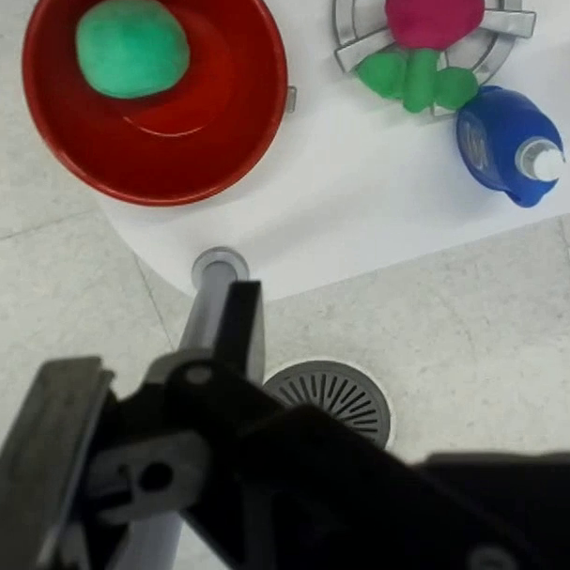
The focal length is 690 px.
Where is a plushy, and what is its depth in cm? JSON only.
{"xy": [132, 47], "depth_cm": 40.0}
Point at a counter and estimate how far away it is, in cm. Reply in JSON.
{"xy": [348, 190], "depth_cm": 50.7}
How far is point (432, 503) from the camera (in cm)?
7.6
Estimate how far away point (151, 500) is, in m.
0.114
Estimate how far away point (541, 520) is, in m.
0.085
